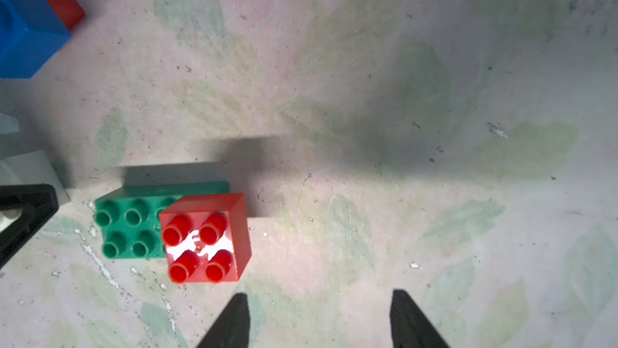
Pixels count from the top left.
hand lateral shift for the green brick @ (128, 210) (mm): 92 to the left
TCP aim correction toward the blue brick @ (4, 30) (mm): 122 to the left / 74 up
remaining stroke from the gripper tips to the green brick @ (128, 210) (mm): 47
